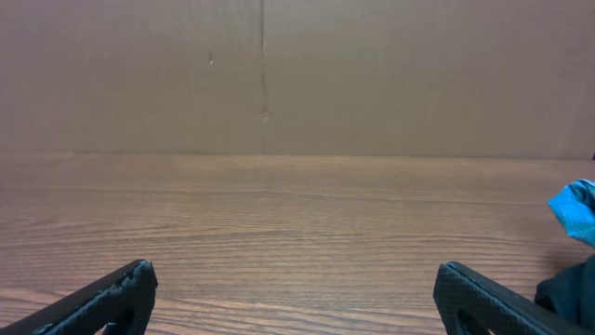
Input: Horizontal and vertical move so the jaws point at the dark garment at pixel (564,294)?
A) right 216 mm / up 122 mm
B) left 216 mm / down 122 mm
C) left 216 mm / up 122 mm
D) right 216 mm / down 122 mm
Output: D
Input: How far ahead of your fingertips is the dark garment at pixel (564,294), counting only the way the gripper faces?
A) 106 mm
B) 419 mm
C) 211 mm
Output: A
